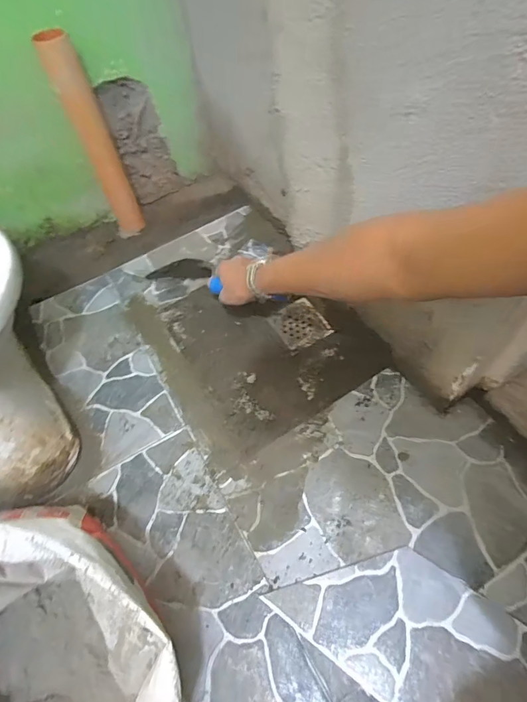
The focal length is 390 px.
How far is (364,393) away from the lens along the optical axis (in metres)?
0.625

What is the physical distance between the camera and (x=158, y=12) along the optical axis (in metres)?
0.668

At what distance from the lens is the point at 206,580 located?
1.680 ft

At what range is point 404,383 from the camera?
62.5 centimetres

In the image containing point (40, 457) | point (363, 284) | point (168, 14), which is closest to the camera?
point (363, 284)

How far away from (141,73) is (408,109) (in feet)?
1.891

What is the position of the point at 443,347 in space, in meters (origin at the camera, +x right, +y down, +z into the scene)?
(0.244, -0.005, 0.532)

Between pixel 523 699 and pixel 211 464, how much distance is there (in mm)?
442

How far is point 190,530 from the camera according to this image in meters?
0.547

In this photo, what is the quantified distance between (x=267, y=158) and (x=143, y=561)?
676 mm

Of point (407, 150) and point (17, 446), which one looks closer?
point (407, 150)

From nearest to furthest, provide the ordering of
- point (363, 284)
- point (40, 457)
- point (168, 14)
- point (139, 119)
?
1. point (363, 284)
2. point (40, 457)
3. point (168, 14)
4. point (139, 119)

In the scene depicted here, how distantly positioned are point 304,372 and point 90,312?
427 millimetres

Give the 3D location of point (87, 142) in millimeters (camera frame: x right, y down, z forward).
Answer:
(-318, -376, 709)

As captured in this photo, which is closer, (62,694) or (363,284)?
(363,284)

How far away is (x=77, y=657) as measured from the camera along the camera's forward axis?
0.469 metres

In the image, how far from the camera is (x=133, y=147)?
0.829 meters

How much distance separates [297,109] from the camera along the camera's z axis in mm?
551

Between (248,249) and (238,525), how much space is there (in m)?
0.518

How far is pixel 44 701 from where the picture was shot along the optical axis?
44.0cm

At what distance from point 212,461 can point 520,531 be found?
0.422m

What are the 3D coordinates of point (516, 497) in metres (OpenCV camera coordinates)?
(0.341, 0.197, 0.529)

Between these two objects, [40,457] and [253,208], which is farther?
[253,208]
